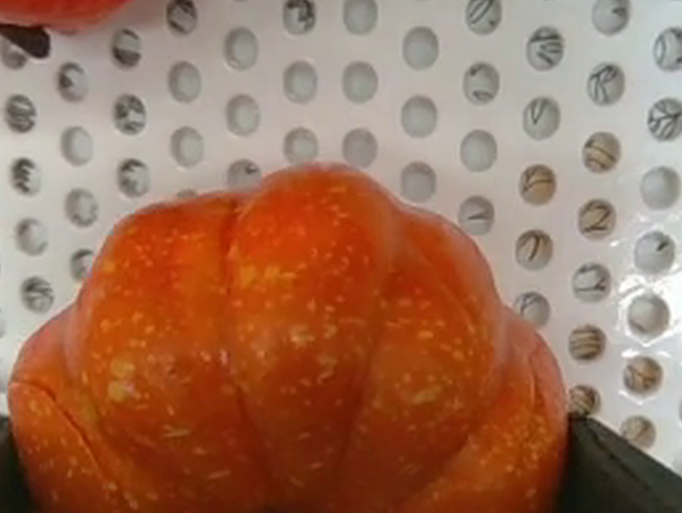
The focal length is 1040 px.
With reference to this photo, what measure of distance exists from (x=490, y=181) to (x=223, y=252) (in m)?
0.078

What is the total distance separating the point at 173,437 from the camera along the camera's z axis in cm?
11.6

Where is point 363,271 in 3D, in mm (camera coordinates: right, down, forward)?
(3, 2, 121)

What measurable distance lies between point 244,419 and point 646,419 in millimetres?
107

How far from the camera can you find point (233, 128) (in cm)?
19.3

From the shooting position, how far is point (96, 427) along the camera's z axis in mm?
121

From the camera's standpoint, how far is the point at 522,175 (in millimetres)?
188

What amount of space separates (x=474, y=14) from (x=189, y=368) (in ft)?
0.315

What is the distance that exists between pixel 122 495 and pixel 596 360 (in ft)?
0.345

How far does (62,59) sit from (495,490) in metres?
0.116

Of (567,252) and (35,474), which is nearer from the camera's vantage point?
(35,474)

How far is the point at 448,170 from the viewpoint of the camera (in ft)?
0.620

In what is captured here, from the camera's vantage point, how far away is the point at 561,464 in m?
0.134

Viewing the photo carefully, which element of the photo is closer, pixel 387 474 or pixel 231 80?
pixel 387 474

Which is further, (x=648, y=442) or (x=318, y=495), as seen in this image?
(x=648, y=442)

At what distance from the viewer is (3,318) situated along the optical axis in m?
0.210

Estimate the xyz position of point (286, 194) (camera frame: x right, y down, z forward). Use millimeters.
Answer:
(-7, -8, 128)

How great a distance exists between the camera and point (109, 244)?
129 millimetres

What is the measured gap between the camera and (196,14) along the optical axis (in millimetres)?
187

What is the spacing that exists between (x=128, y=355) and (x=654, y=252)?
0.111 metres

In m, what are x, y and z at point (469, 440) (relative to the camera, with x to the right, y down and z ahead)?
(0.015, 0.022, 0.123)
